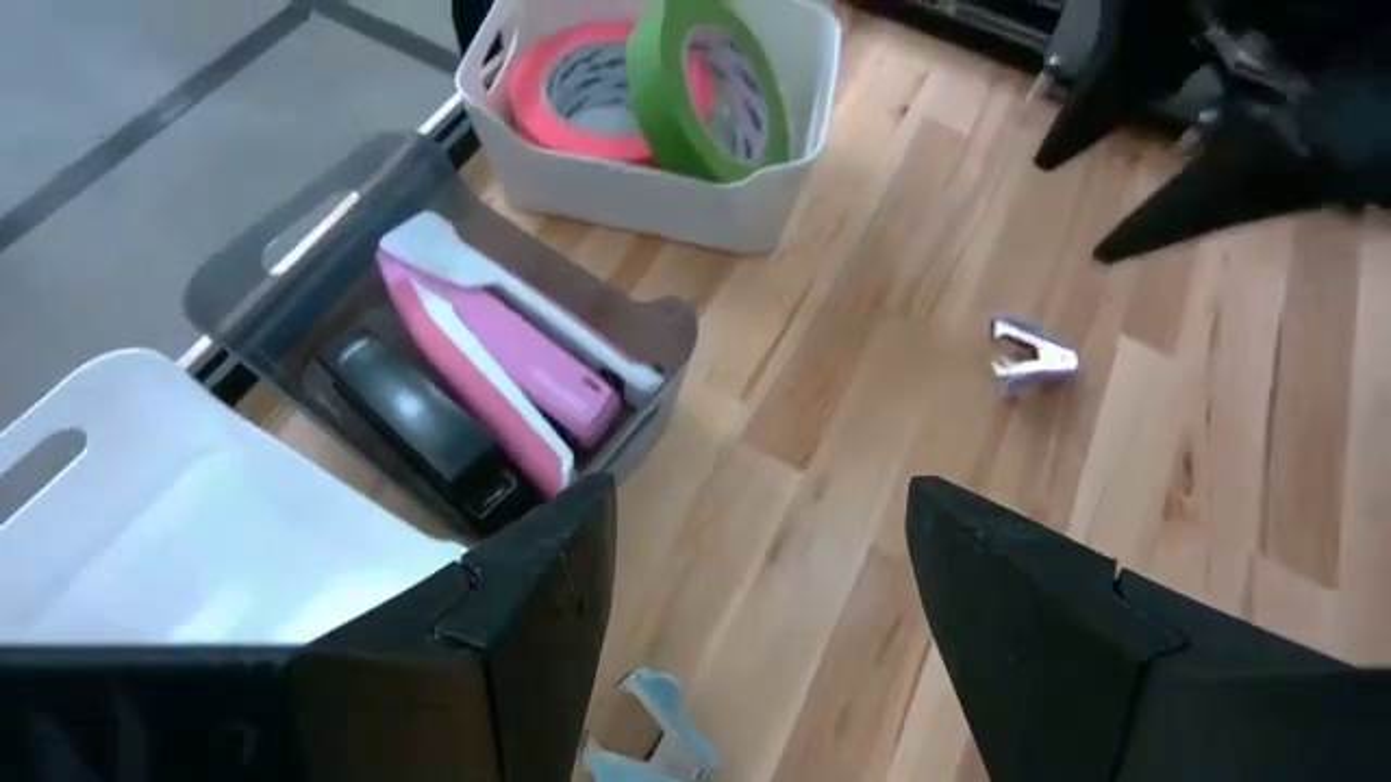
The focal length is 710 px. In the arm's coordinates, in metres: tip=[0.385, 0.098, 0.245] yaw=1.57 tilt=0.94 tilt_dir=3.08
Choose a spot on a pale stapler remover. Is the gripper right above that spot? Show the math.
Pale stapler remover: at (677, 741)
Where the gripper would land: (680, 737)
Offset right in the image ≈ -0.001 m
Offset up in the image ≈ -0.002 m
Image right, in the arm's axes = (cos(yaw), sin(yaw)) = (cos(1.57), sin(1.57)) = (0.001, 1.000)
Image up, in the arm's axes = (-sin(yaw), cos(yaw)) = (-1.000, 0.001)
Move = offset right × image right + offset up × image up = -0.001 × (0.001, 1.000) + (-0.002) × (-1.000, 0.001) = (0.002, -0.001) m
Goal = tip + move = (0.385, 0.098) + (0.002, -0.001) = (0.387, 0.097) m
Length of the move = √(0.002² + (-0.001)²) = 0.002 m
Lined up (within 0.02 m)? 0.002 < 0.02, so yes
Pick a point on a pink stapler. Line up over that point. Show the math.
Pink stapler: at (505, 357)
Where the gripper would land: (680, 737)
Offset right in the image ≈ -0.091 m
Offset up in the image ≈ 0.165 m
Image right, in the arm's axes = (cos(yaw), sin(yaw)) = (cos(1.57), sin(1.57)) = (0.001, 1.000)
Image up, in the arm's axes = (-sin(yaw), cos(yaw)) = (-1.000, 0.001)
Move = offset right × image right + offset up × image up = -0.091 × (0.001, 1.000) + 0.165 × (-1.000, 0.001) = (-0.165, -0.091) m
Goal = tip + move = (0.385, 0.098) + (-0.165, -0.091) = (0.220, 0.007) m
Length of the move = √((-0.165)² + (-0.091)²) = 0.188 m
Lined up already (within 0.02 m)? 0.188 ≥ 0.02, so no
